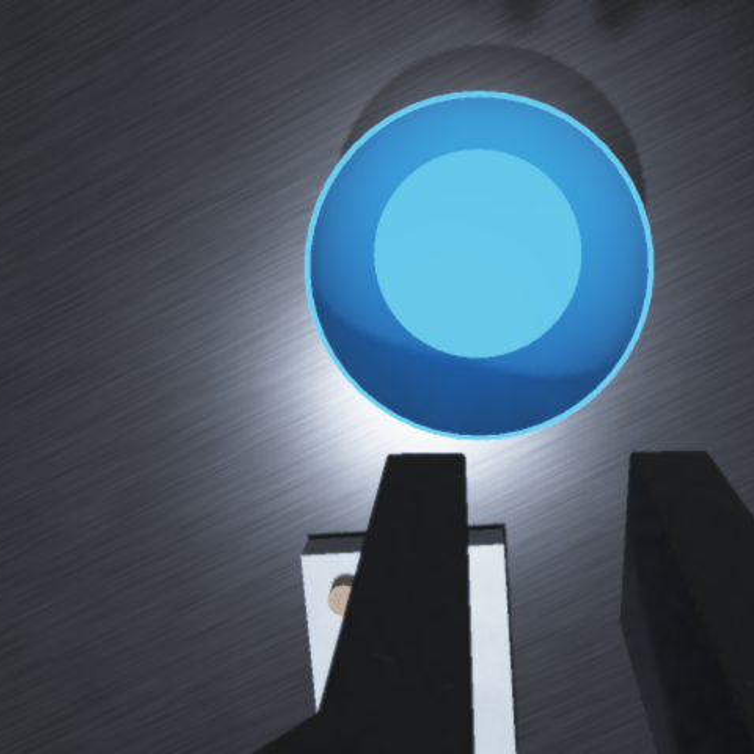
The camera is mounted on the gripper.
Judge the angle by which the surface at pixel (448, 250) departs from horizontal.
Around 0 deg
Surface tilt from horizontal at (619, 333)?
Around 83 deg
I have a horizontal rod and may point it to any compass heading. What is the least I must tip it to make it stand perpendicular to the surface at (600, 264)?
Around 18 deg
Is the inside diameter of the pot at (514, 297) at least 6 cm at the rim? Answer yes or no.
Yes
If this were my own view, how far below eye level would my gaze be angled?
Around 77 deg
